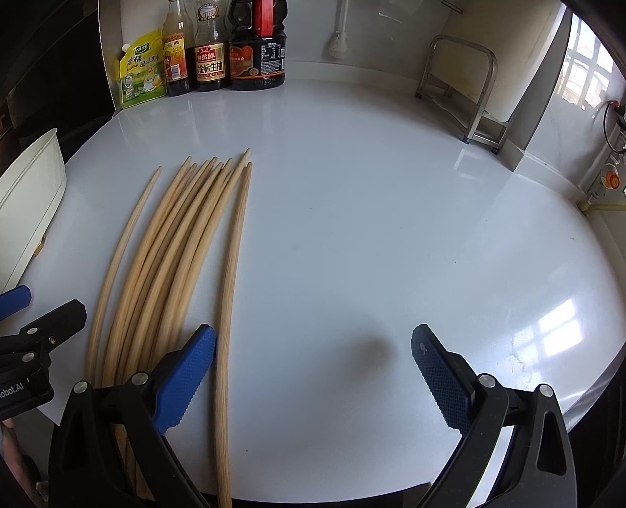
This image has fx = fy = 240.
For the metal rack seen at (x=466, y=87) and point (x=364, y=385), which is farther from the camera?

the metal rack seen at (x=466, y=87)

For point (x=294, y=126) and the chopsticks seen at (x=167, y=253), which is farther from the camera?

point (x=294, y=126)

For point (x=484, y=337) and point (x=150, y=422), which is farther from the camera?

point (x=484, y=337)

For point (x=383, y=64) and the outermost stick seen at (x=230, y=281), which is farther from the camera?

point (x=383, y=64)

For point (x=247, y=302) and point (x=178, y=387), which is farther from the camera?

point (x=247, y=302)

